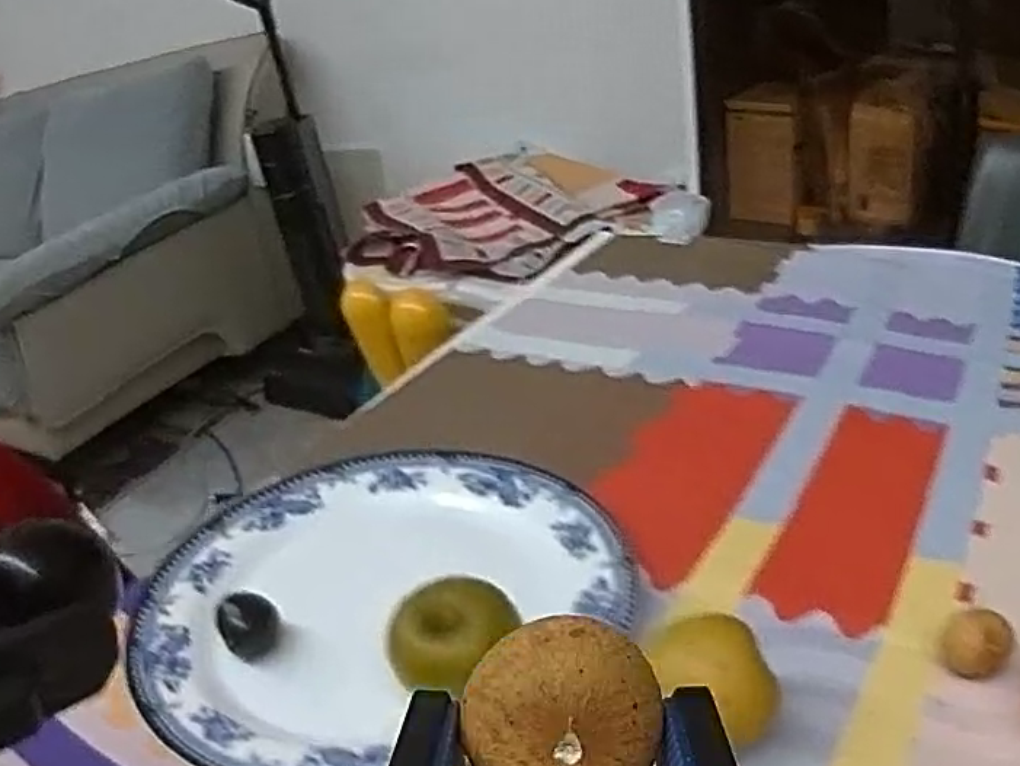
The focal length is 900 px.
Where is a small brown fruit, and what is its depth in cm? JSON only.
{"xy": [979, 642], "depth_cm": 29.6}
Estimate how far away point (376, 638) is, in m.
0.355
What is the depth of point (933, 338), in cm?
54.8
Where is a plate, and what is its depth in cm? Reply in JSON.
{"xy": [328, 524], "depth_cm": 42.1}
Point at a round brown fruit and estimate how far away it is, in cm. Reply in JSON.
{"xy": [558, 741], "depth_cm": 10.6}
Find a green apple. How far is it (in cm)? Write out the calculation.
Pixel: (453, 629)
Edges: (399, 683), (487, 581)
Apparent size = √((487 − 399)² + (683 − 581)²) = 135 px
True size ≈ 4.7 cm
Depth = focal length × true size / apparent size = 900 × 4.7 / 135 = 31.3 cm
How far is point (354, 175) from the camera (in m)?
2.048
